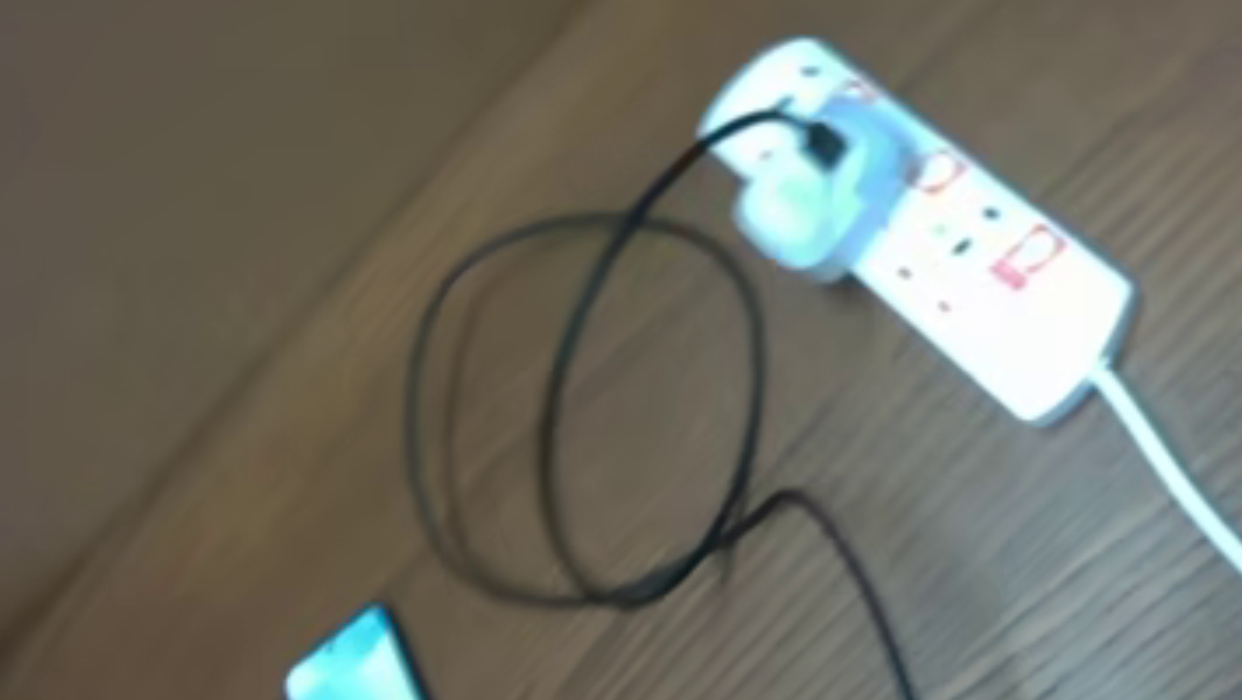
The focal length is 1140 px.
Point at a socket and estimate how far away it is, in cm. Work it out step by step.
Position in the image: (974, 264)
Edges: (864, 286), (972, 161)
Apparent size = √((972 − 864)² + (286 − 161)²) = 165 px
Physical size ≈ 6.5 cm
Distance from the camera = focal length × physical size ÷ apparent size = 1140 × 6.5 ÷ 165 = 44.9 cm
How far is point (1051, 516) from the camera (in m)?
0.444
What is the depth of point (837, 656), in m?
0.471
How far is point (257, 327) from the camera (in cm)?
61.9
